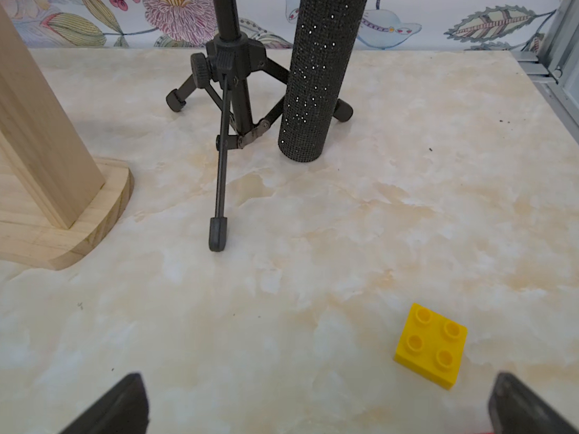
Aiming the tool tip at the tripod at pixel (232, 58) without moving forward requires 58 mm to the left and 61 mm up.
In the pointing direction, the distance still to close between the jaws and the tripod at pixel (232, 58) is 183 mm.
The lateral move that lines the hand up with the yellow brick at pixel (431, 343) is 62 mm to the right.
Centering the tool tip on the light-wood jewelry display stand at pixel (12, 196) calls for a sideways translation of 221 mm to the left.
Along where the gripper points, the separation between its tips and the yellow brick at pixel (431, 343) is 78 mm.
